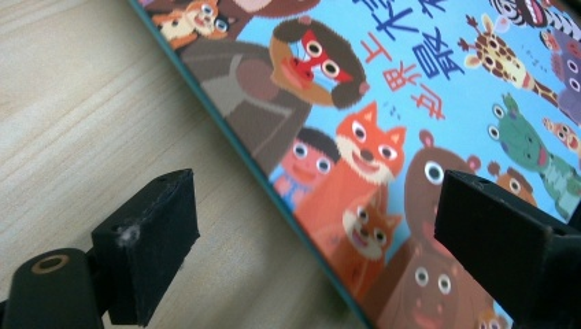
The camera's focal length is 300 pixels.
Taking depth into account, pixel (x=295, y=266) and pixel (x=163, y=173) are 6.7 cm apart.
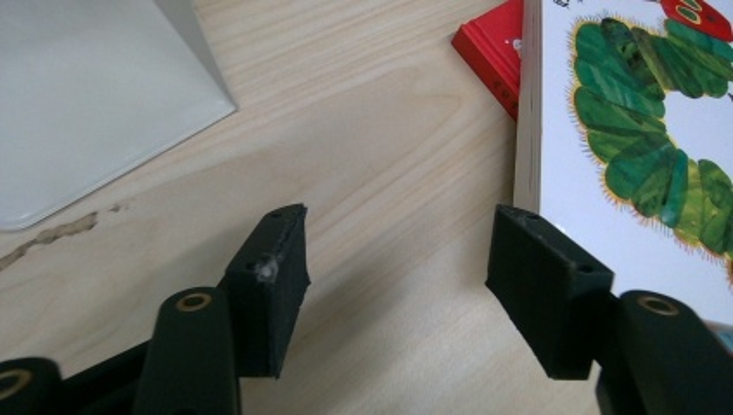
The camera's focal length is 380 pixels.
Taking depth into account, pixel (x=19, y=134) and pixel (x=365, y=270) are 12.5 cm apart.
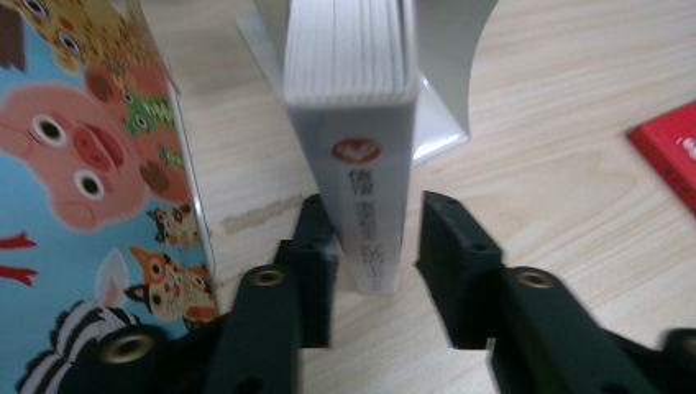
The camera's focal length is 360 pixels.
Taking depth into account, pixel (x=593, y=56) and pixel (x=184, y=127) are 26.6 cm apart.
